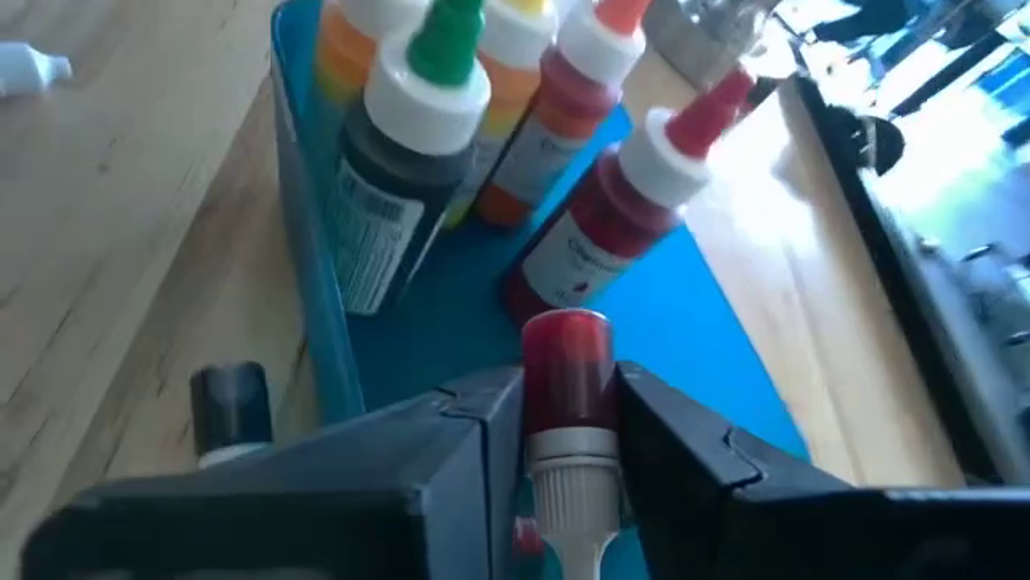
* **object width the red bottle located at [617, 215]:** 3.1 centimetres
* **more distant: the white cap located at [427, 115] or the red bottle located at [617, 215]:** The red bottle
